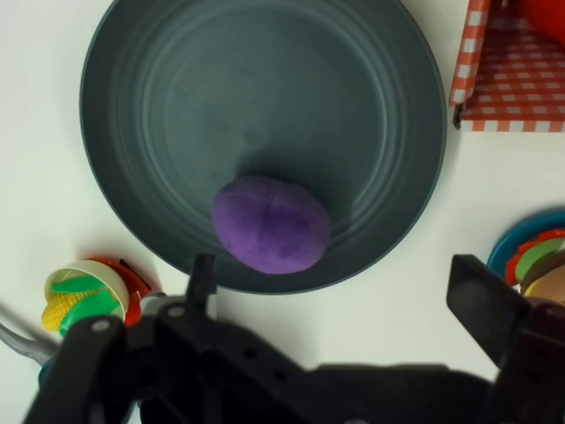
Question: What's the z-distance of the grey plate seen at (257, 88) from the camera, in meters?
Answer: 0.310

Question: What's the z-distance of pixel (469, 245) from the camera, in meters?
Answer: 0.341

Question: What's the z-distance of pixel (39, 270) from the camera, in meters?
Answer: 0.435

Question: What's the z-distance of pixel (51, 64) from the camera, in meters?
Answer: 0.329

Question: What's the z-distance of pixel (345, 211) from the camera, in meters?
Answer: 0.331

